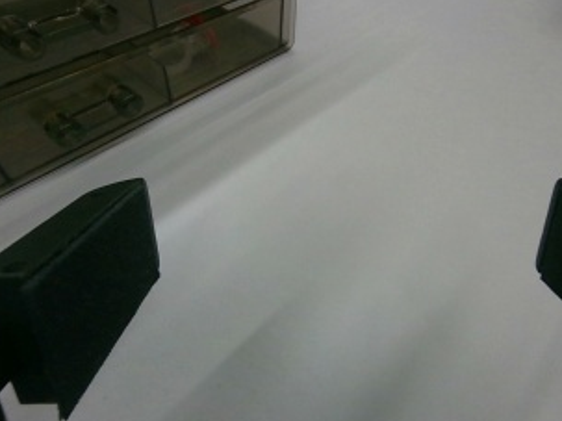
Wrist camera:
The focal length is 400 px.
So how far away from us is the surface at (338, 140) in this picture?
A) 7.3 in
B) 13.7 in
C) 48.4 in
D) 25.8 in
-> A)
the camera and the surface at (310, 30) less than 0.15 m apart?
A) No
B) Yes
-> A)
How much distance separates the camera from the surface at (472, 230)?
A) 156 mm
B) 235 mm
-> A)
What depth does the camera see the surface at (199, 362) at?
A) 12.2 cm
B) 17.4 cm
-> A)
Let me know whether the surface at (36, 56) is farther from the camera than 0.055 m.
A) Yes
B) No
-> A)
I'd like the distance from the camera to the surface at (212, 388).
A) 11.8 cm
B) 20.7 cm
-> A)
